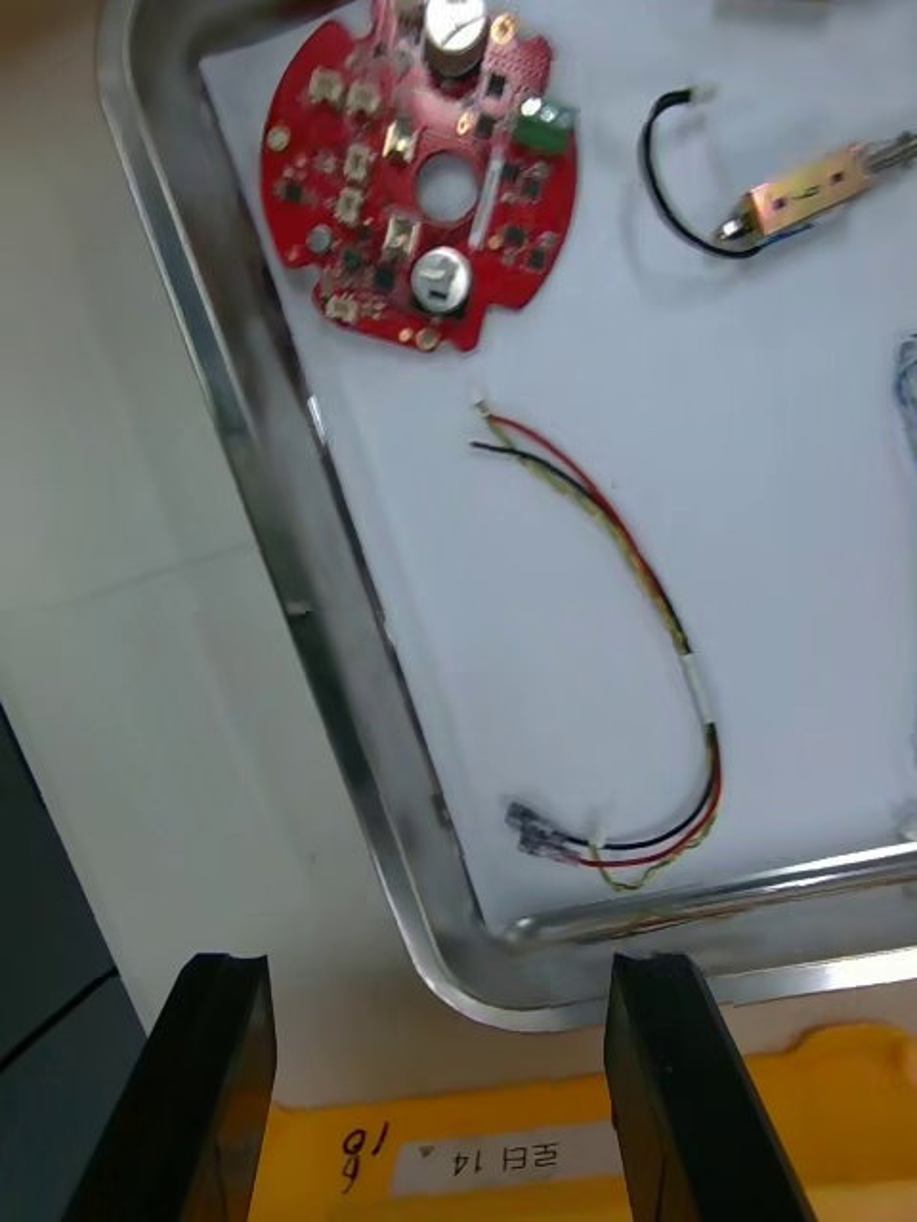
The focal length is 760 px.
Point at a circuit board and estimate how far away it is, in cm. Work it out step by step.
Position in the image: (344, 146)
Edges: (262, 175), (575, 175)
Apparent size = 575 - 262 = 313 px
Physical size ≈ 9.0 cm
Distance = focal length × physical size / apparent size = 760 × 9.0 / 313 = 21.9 cm
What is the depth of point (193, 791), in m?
0.291
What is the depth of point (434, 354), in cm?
23.4
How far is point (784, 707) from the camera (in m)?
0.243
